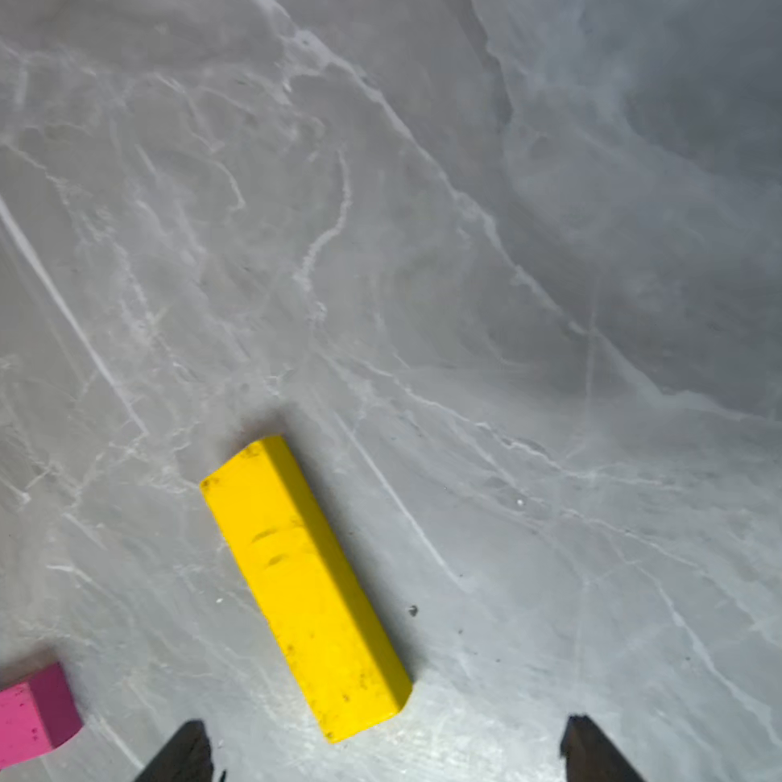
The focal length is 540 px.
how much to nudge the hand left or right for the pink block near (5, 730)
left: 0.159 meters
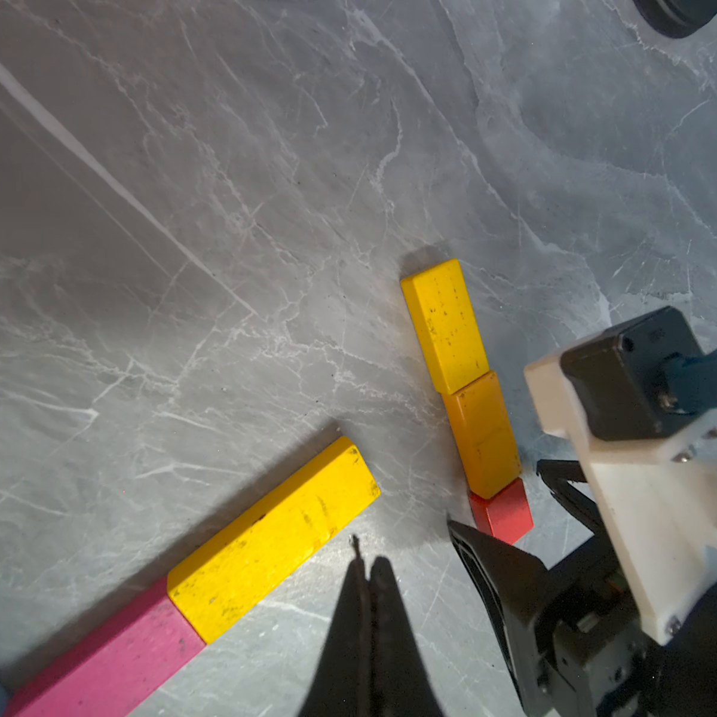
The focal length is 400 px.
how much to nudge the hand left or right for the red block near (502, 516)
right: 0.073 meters
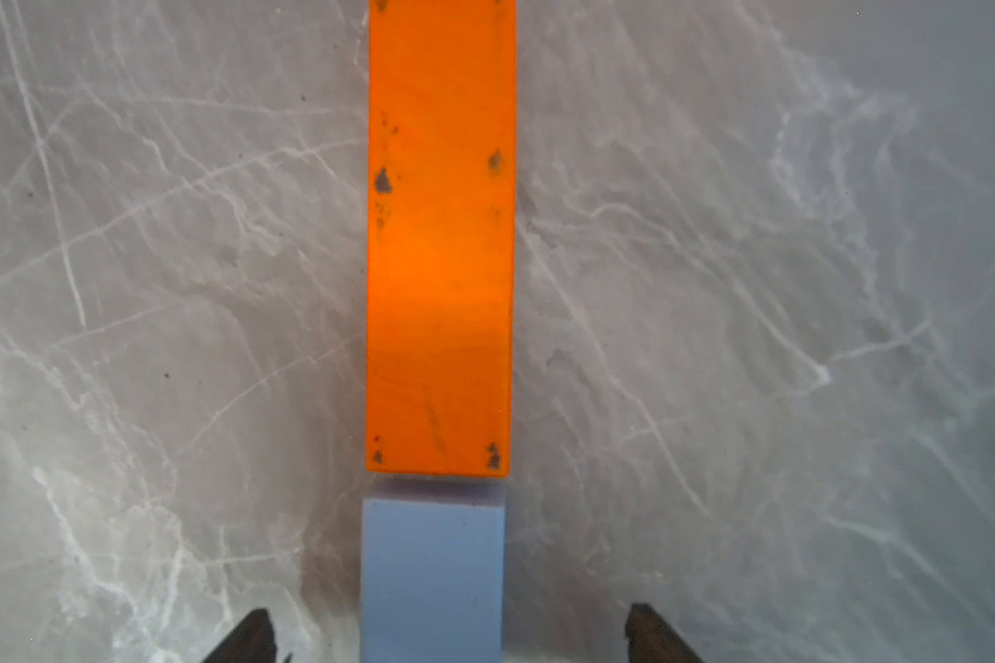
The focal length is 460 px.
how much to nudge the hand left or right for the orange block near (441, 189)
left: 0.003 meters
